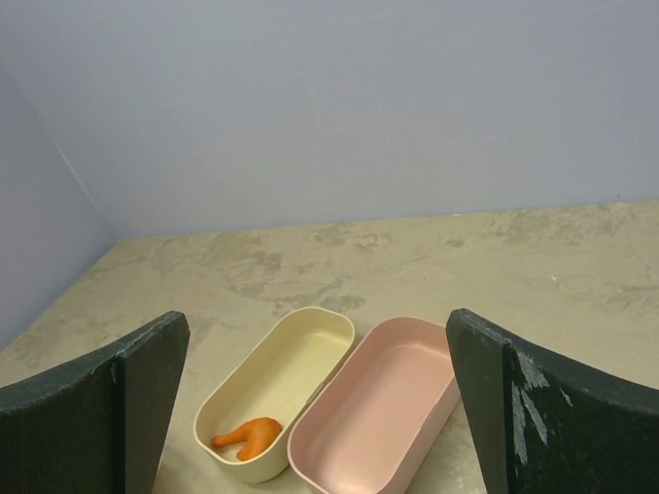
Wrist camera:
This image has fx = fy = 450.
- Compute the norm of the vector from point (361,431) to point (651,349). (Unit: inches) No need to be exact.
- 11 inches
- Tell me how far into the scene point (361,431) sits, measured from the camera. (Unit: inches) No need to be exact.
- 16 inches
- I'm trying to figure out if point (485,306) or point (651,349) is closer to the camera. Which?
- Point (651,349)
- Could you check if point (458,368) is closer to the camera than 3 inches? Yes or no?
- No
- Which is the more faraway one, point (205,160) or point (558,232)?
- Point (205,160)
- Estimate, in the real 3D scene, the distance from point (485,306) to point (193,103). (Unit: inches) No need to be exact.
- 20 inches
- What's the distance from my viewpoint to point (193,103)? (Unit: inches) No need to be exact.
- 27 inches
